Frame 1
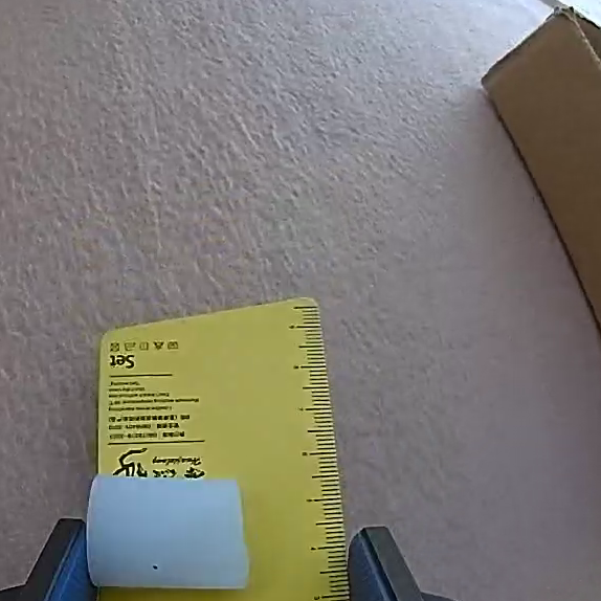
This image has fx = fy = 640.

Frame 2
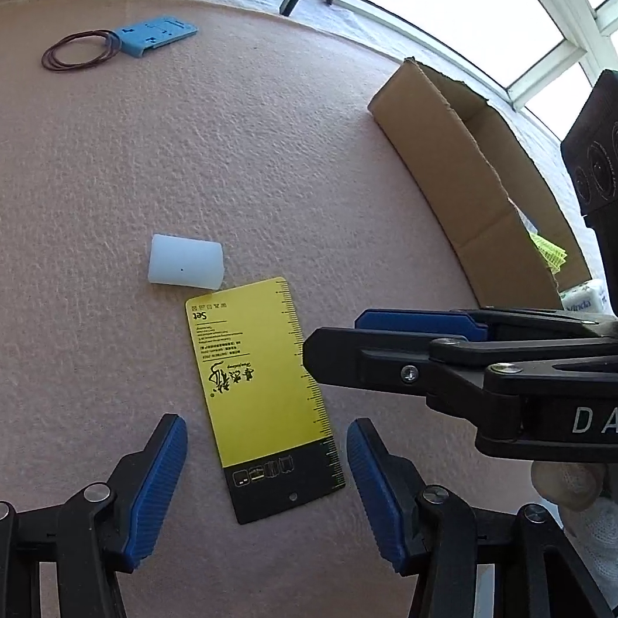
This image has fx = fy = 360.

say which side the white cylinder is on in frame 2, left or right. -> left
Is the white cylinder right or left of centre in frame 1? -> left
